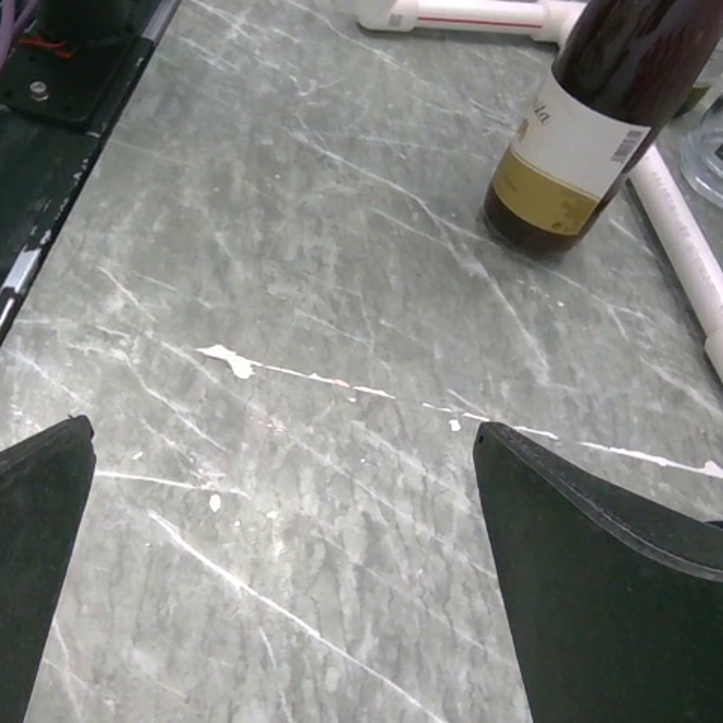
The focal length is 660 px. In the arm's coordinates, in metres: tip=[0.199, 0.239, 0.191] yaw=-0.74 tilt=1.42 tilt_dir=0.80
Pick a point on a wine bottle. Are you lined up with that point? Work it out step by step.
Wine bottle: pixel (642, 41)
Going straight down, the gripper lands at: (225, 602)
Gap right in the picture ≈ 0.180 m
Gap up in the picture ≈ 0.243 m
Picture right, in the arm's axes = (cos(yaw), sin(yaw)) = (cos(-0.74), sin(-0.74)) = (0.738, -0.674)
Picture up, in the arm's axes = (-sin(yaw), cos(yaw)) = (0.674, 0.738)
Move = gap right * picture right + gap up * picture up = 0.180 * (0.738, -0.674) + 0.243 * (0.674, 0.738) = (0.297, 0.058) m
Target = tip + move = (0.199, 0.239) + (0.297, 0.058) = (0.496, 0.297) m
Length of the move = sqrt(0.297^2 + 0.058^2) = 0.303 m
Lined up (within 0.02 m)? 0.303 >= 0.02, so no
